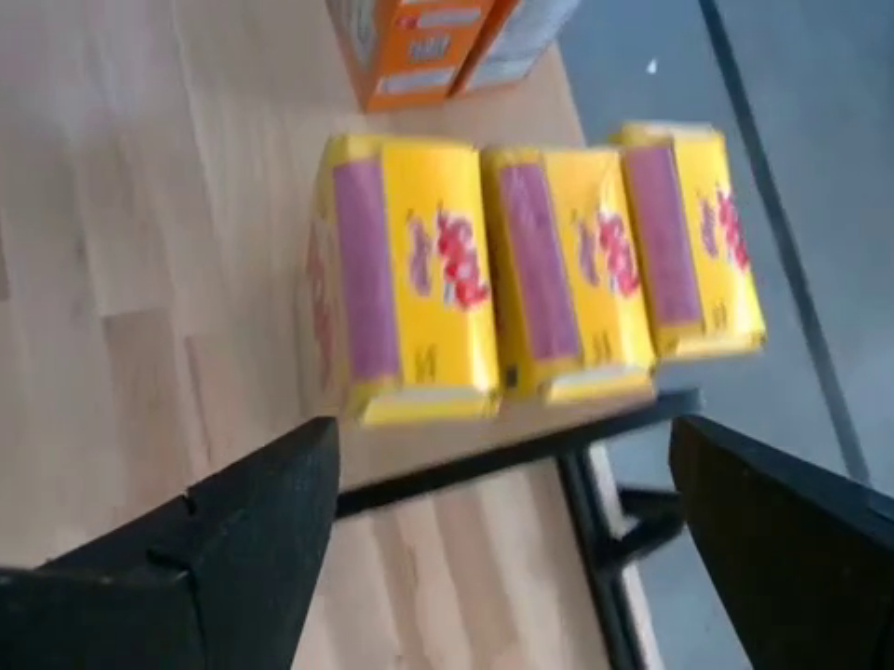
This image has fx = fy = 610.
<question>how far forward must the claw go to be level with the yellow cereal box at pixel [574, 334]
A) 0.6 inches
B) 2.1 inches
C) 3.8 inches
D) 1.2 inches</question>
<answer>B</answer>
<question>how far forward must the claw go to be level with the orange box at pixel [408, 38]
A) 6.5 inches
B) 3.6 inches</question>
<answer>A</answer>
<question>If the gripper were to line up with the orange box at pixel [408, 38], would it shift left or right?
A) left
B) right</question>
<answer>A</answer>
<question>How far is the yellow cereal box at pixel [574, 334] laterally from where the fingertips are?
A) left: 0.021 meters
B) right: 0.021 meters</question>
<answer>B</answer>
